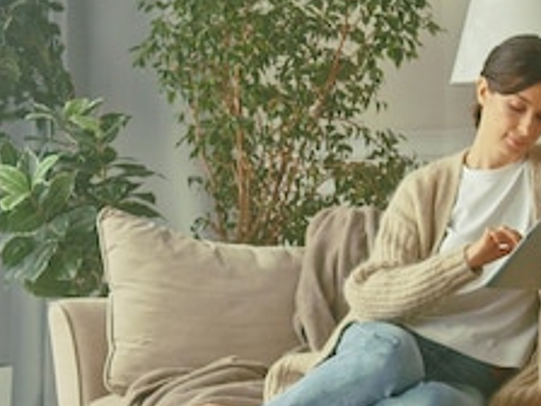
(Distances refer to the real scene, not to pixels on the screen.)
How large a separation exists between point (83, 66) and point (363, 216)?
8.42ft

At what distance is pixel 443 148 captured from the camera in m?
6.06

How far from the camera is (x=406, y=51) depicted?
5.69 meters

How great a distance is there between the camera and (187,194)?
6.11 meters

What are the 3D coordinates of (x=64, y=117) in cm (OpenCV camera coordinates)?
(-57, -24, 499)

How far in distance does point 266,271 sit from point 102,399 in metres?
0.44

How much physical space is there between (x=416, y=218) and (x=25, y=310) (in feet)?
9.73

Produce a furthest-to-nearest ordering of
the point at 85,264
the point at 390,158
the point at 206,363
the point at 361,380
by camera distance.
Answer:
the point at 390,158 > the point at 85,264 > the point at 206,363 > the point at 361,380

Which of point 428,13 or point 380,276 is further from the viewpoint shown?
point 428,13

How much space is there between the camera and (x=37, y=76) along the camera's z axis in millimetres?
5811

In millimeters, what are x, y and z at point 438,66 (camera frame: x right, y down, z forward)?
(569, -462, 6068)

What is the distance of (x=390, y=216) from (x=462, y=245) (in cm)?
21

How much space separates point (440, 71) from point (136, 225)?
2.44 metres

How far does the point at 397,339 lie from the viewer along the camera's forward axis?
125 inches

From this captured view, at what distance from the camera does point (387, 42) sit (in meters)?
5.35

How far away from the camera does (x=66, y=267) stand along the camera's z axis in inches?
179

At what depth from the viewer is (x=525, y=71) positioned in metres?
3.28

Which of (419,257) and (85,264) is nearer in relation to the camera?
(419,257)

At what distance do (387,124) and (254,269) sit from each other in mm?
2344

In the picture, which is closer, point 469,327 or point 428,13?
point 469,327

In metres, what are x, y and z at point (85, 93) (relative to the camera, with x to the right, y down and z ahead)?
(-0.63, -0.37, 6.16)

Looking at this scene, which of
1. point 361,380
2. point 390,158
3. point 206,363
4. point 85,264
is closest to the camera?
point 361,380

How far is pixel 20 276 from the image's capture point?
4.56 meters
